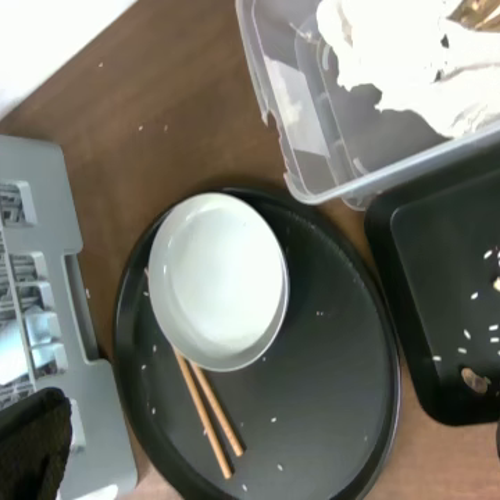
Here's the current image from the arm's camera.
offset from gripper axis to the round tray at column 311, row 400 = 3 centimetres right, 25 centimetres down
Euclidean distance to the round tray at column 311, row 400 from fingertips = 36 centimetres
